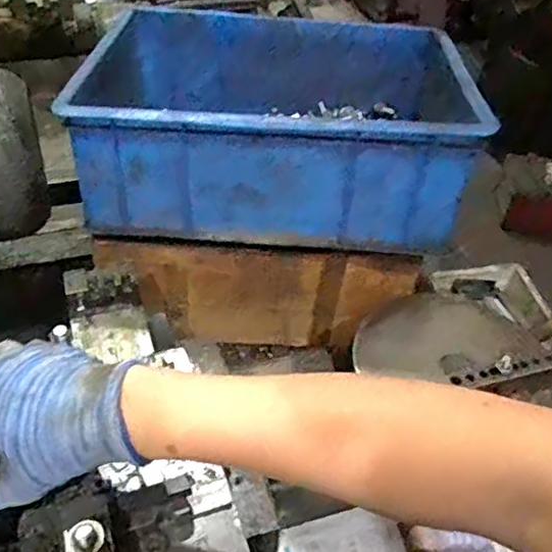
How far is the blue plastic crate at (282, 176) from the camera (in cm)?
69.6
